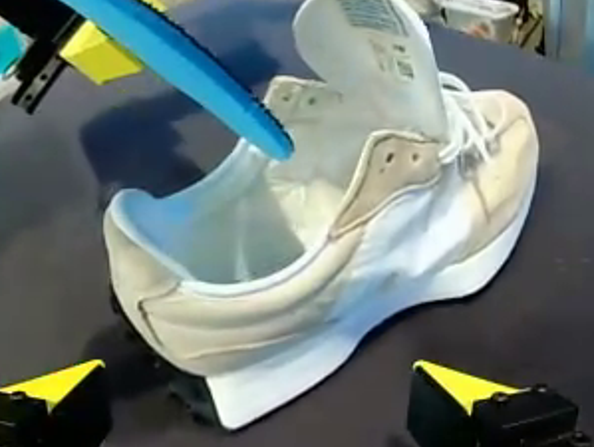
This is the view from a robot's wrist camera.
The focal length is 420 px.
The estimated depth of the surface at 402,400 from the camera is 19.5 centimetres.
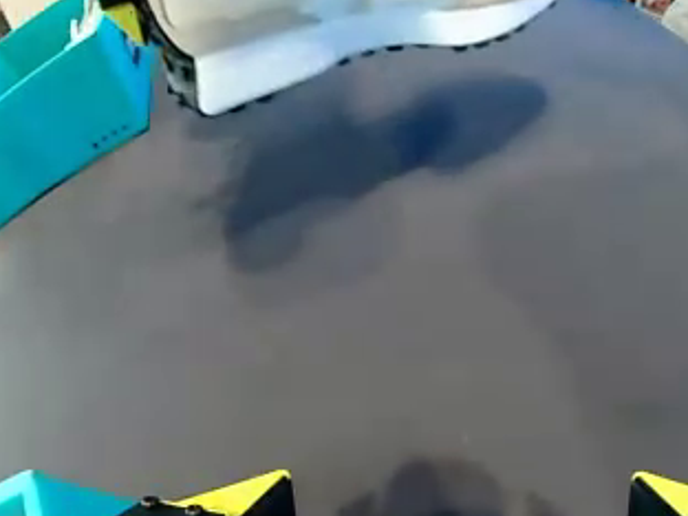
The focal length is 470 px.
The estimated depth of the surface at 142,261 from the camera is 37.8 centimetres.
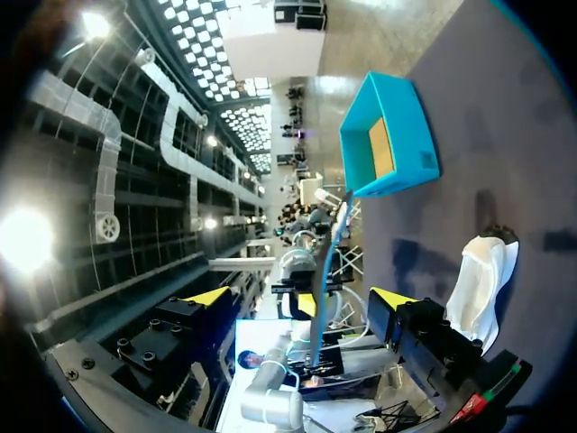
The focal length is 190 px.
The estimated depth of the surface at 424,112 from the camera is 36.6 centimetres.
